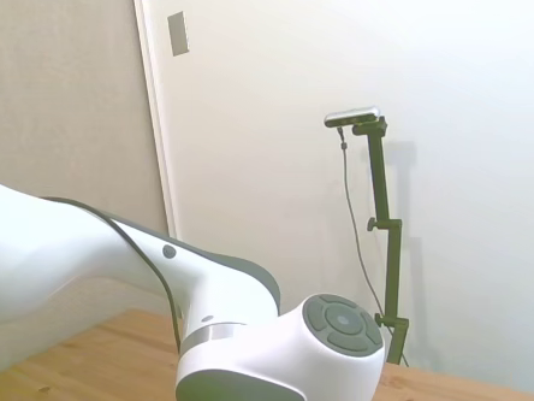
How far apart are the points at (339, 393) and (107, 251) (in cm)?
23.0
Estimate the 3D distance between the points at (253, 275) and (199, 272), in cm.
5.4
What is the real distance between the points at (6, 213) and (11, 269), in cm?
4.0
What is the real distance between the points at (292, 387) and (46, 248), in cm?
22.0
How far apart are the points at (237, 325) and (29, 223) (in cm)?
18.9
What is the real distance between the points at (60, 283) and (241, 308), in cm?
16.0
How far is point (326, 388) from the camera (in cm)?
38.0
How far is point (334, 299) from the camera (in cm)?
39.9
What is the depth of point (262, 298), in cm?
45.5
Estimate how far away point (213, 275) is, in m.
0.47
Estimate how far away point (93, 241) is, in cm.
39.8
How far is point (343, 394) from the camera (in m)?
0.38
